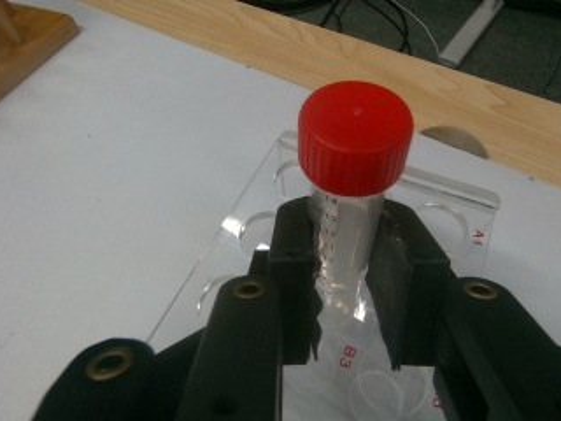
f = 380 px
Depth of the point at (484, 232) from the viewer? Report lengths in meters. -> 0.114 meters or so.
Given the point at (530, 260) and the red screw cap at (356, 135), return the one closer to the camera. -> Pretty sure it's the red screw cap at (356, 135).
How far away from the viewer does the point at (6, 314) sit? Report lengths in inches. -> Depth: 7.5 inches.
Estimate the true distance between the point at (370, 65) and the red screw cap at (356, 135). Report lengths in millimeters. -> About 277 millimeters, straight-line.
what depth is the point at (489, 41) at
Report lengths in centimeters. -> About 125.7 centimeters.
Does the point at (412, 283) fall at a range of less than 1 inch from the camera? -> No.
